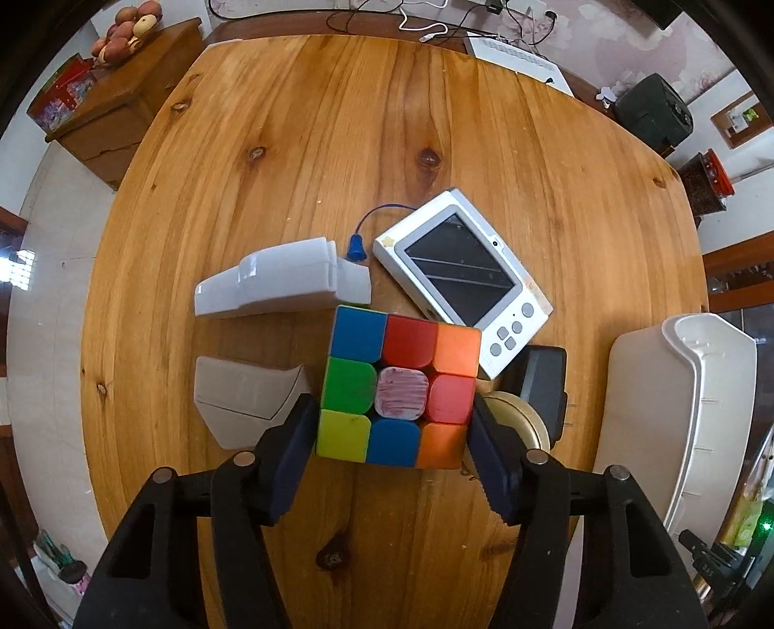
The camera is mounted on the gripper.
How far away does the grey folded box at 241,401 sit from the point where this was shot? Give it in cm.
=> Estimated at 12.0cm.
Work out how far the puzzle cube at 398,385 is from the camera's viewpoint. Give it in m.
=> 0.100m, roughly.
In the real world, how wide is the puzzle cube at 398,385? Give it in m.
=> 0.053m or so.
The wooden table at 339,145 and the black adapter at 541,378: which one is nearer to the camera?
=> The black adapter is closest.
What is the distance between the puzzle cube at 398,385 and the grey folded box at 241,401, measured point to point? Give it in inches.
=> I'd say 2.9in.
